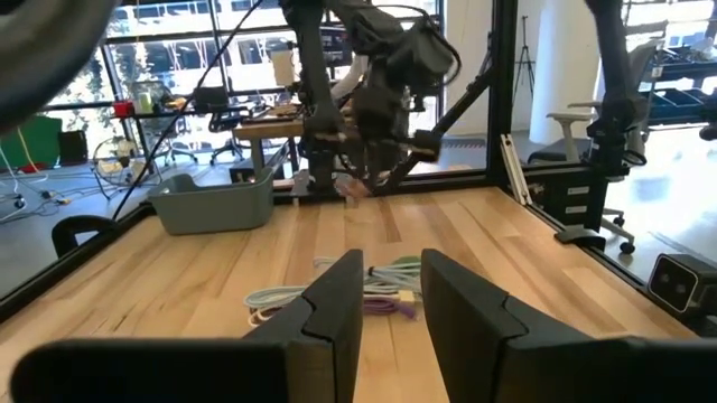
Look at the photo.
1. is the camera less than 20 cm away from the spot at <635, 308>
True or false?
False
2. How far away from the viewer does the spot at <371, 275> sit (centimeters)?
42.8 cm.
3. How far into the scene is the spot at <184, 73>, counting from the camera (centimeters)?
The spot at <184, 73> sits about 411.5 cm away.
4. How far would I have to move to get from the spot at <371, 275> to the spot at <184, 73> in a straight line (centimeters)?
Straight line: 449.9 cm.
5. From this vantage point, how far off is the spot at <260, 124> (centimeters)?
The depth is 211.1 cm.
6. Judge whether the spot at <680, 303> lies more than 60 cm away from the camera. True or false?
False
